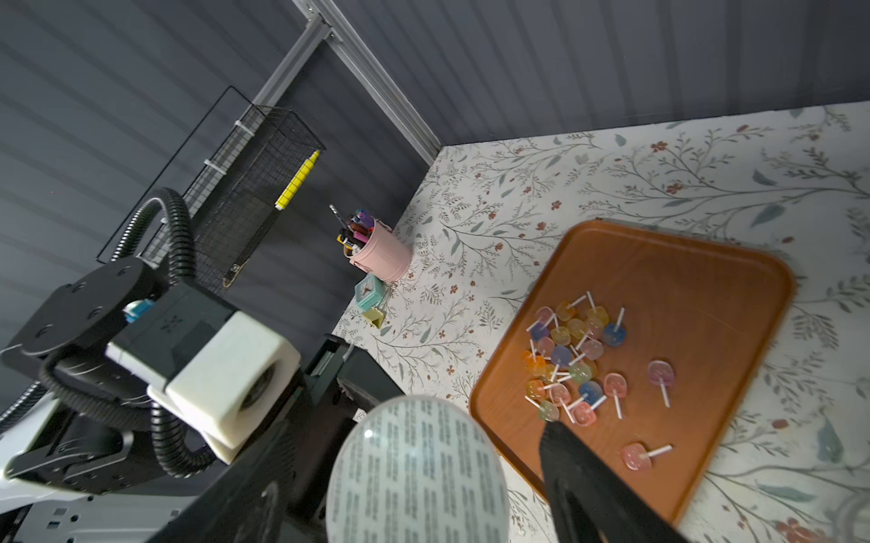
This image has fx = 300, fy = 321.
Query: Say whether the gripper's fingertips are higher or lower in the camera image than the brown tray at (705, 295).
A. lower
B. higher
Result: A. lower
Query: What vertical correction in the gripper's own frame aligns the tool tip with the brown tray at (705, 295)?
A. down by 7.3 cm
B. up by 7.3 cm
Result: A. down by 7.3 cm
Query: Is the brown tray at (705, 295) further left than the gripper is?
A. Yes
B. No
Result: B. No
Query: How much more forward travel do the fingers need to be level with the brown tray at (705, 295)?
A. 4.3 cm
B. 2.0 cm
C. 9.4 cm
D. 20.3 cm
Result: D. 20.3 cm
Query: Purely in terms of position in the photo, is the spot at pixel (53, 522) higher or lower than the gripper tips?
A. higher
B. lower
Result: B. lower
